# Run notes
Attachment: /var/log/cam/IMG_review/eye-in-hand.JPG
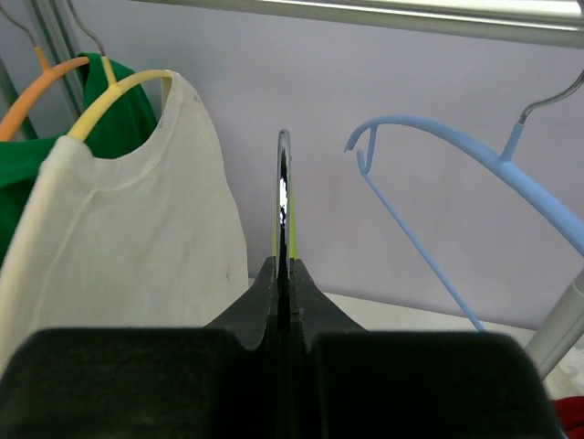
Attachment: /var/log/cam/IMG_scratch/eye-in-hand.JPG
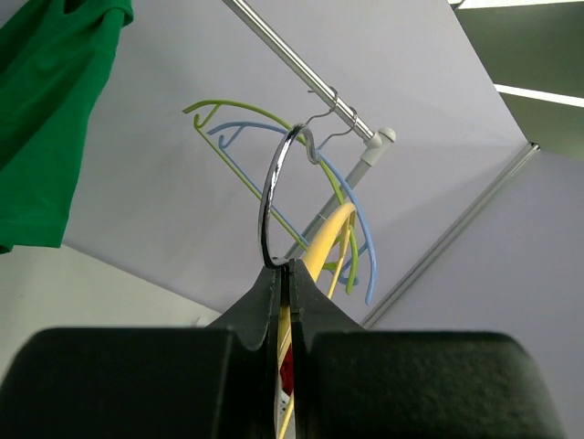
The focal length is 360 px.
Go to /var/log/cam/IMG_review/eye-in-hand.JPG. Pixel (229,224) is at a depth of 21.0 inches.
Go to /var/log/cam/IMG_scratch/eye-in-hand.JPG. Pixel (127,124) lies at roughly 26.4 inches from the camera.
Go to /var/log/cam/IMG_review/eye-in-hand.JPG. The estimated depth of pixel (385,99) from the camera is 17.4 inches.
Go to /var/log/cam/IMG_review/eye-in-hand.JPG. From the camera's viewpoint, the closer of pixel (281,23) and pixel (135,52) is pixel (281,23).
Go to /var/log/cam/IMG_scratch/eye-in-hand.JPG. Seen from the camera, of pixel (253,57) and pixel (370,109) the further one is pixel (370,109).
